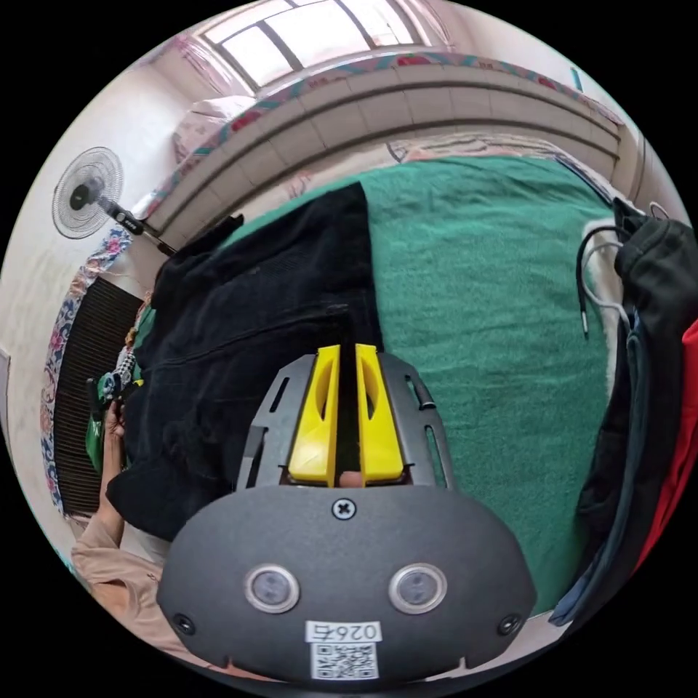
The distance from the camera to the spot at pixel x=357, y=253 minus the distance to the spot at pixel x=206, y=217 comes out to -0.80 meters.
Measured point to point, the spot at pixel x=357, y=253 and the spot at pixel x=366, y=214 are 0.08 meters apart.
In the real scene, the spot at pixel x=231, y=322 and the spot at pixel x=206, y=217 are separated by 1.41 meters, point to point.
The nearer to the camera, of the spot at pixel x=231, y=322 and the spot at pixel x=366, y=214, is the spot at pixel x=366, y=214.
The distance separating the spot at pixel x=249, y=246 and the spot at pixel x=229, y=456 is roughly 0.37 meters.
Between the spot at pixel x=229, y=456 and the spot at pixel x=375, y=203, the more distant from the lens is the spot at pixel x=375, y=203.
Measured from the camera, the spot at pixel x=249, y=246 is 0.35 meters away.
